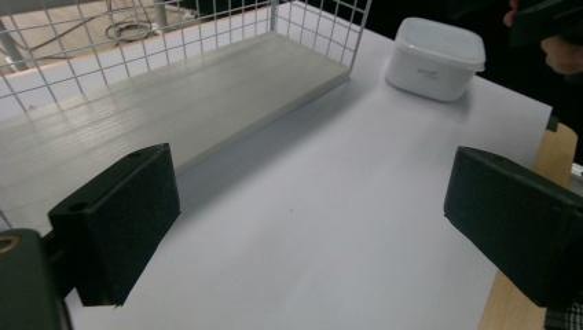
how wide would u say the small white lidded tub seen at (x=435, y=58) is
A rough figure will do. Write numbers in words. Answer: Eleven centimetres
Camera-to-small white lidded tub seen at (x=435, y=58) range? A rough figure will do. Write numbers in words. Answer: Thirty-seven centimetres
